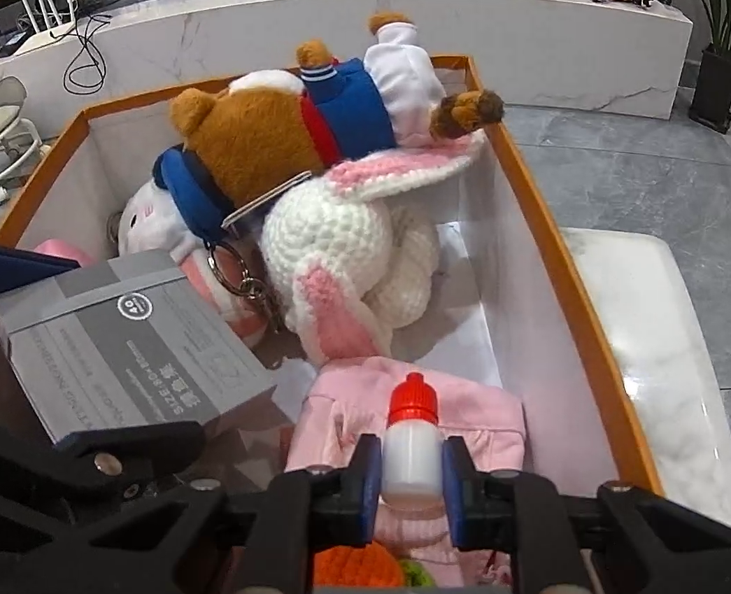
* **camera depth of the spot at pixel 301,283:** 182 millimetres
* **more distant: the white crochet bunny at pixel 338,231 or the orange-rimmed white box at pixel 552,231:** the white crochet bunny
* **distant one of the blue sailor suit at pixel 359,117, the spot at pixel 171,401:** the blue sailor suit at pixel 359,117
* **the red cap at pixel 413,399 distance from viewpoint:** 147 millimetres
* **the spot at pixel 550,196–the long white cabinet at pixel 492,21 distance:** 469 millimetres
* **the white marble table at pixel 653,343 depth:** 254 millimetres
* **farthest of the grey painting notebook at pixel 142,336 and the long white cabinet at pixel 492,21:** the long white cabinet
